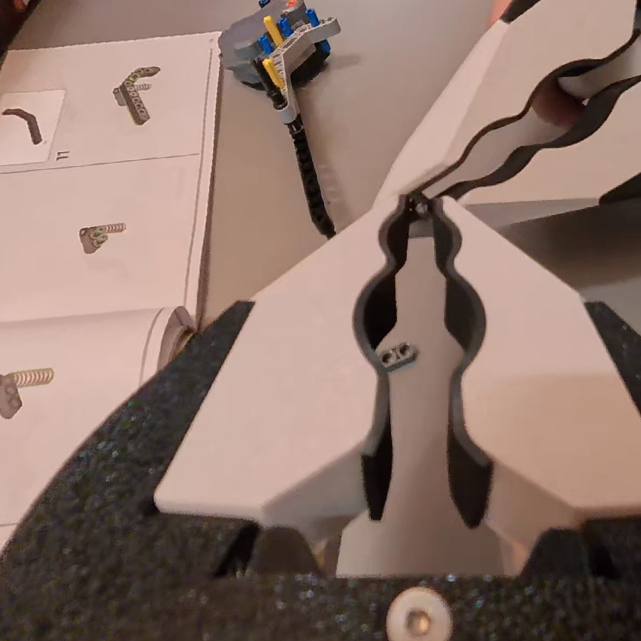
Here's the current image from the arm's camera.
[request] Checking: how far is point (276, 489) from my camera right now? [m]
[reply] 0.071
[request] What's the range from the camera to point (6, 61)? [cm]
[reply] 34.2
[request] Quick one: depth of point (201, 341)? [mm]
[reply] 94
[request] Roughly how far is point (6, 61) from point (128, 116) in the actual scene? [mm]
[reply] 94
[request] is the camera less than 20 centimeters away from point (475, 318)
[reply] Yes
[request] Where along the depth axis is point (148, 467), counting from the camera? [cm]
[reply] 7.6
